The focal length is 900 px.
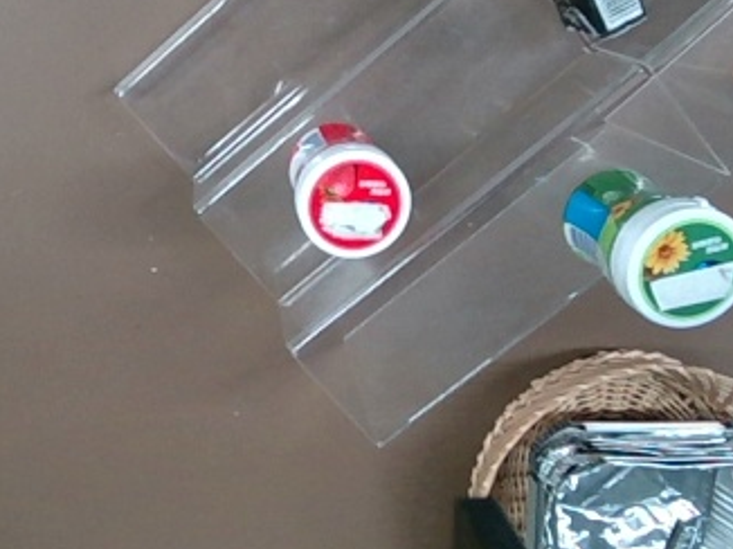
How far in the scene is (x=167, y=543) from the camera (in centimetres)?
65.2

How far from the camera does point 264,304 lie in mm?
600

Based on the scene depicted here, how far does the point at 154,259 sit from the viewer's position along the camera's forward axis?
578mm

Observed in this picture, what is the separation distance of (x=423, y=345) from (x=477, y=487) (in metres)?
0.161

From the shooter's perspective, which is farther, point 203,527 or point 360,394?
point 203,527

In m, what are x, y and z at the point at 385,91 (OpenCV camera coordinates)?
(0.012, -0.117, 0.565)

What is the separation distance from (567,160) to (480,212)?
0.195ft

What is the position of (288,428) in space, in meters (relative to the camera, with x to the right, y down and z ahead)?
(-0.055, 0.108, 0.634)

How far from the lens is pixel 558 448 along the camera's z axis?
0.617m

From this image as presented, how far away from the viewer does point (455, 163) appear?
586mm

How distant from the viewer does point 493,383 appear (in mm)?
652

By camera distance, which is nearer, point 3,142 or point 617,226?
point 617,226

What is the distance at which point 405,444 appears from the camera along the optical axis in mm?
655

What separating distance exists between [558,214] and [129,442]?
0.326 m

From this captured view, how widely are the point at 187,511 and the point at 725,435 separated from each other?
0.362 m

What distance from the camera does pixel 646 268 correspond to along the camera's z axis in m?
0.376

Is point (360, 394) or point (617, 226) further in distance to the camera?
point (360, 394)

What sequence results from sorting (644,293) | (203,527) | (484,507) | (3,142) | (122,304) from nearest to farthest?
(484,507) < (644,293) < (3,142) < (122,304) < (203,527)

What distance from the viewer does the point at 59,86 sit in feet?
1.742

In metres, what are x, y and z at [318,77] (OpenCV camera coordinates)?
(-0.030, -0.123, 0.551)

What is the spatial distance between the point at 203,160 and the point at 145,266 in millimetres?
83

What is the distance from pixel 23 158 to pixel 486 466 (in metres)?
0.369

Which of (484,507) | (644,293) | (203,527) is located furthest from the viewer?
(203,527)
